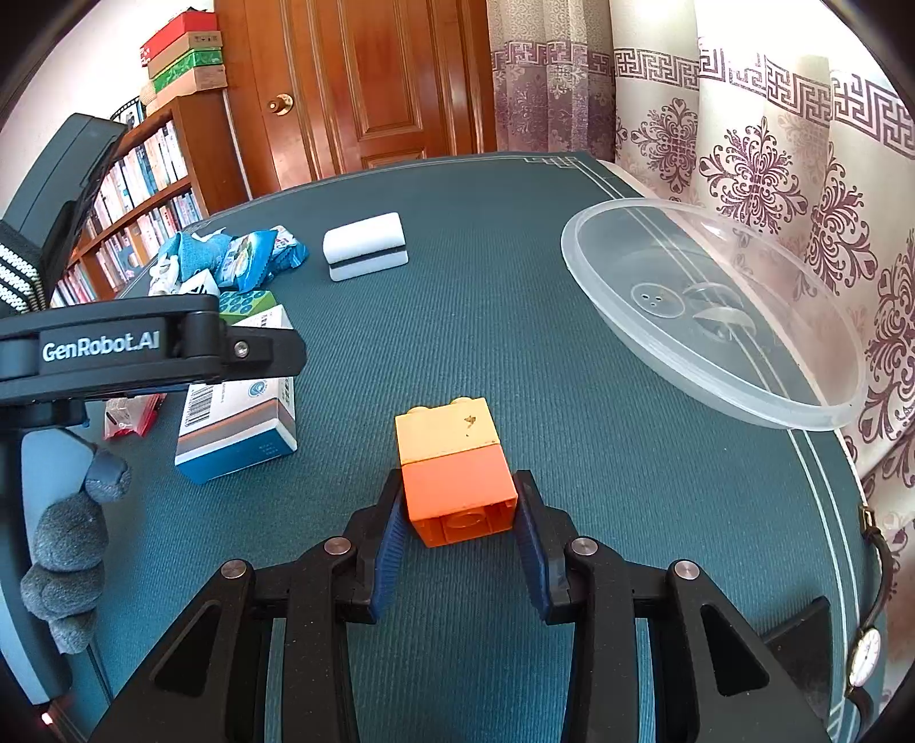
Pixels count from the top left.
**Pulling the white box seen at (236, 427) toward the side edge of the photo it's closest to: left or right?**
left

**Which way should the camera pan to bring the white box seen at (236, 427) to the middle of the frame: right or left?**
left

